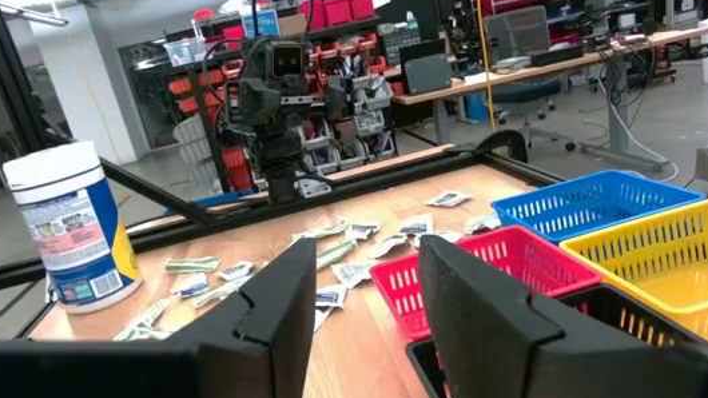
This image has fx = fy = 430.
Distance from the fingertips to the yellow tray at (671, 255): 40.0 centimetres.
